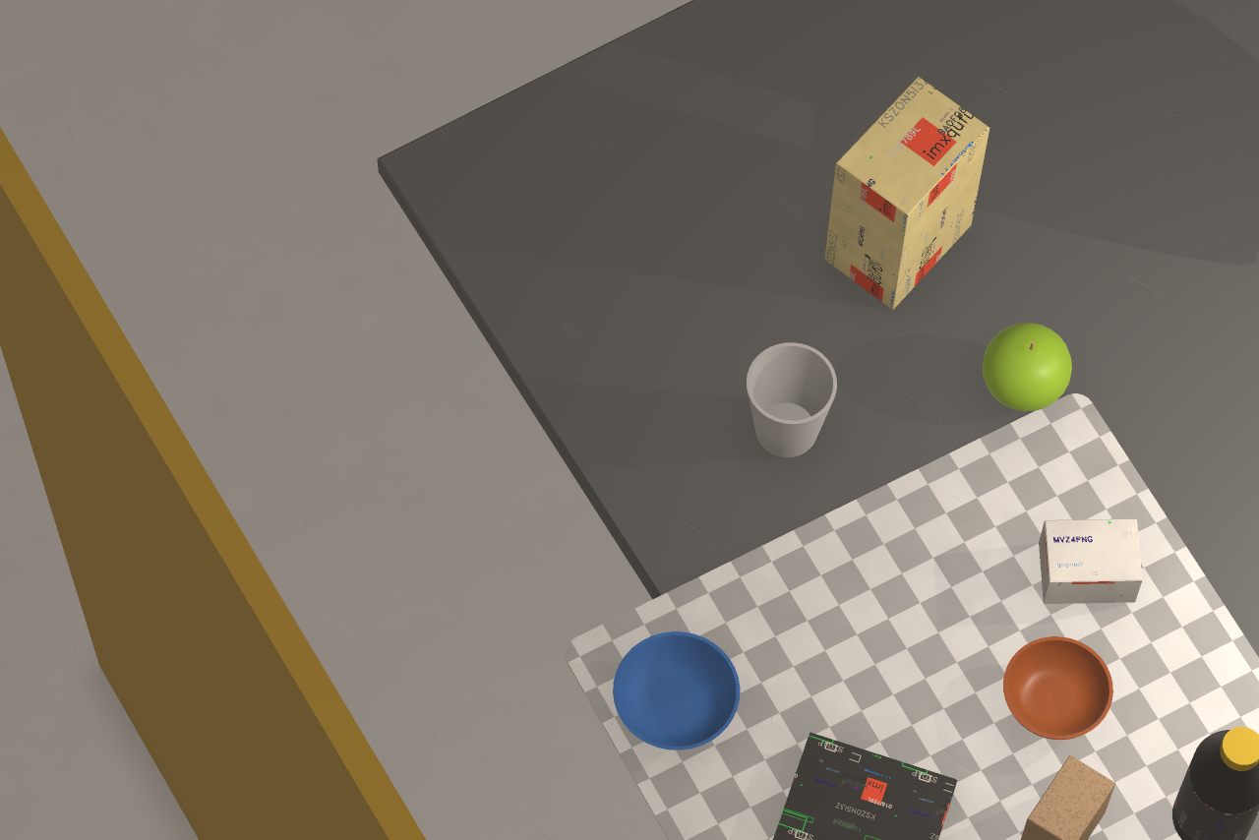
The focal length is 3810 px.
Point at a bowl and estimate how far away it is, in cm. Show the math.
Position in the image: (1057, 688)
Edge pixels: (1003, 688), (1112, 688)
Span in the image = 1112 - 1003 = 109 px
Real span ~ 8.5 cm
Depth = focal length * real span / span in the image = 3810 * 8.5 / 109 = 297.1 cm
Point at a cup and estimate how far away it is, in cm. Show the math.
Position in the image: (790, 396)
Edge pixels: (763, 446), (808, 346)
Span in the image = sqrt((808 - 763)**2 + (446 - 346)**2) = 110 px
Real span ~ 9.0 cm
Depth = focal length * real span / span in the image = 3810 * 9.0 / 110 = 311.7 cm
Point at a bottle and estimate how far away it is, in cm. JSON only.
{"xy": [1220, 788], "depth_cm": 282.5}
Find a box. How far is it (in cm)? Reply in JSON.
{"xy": [905, 192], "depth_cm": 299.3}
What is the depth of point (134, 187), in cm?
399.7
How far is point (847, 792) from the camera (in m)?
2.929
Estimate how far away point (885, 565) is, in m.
3.030
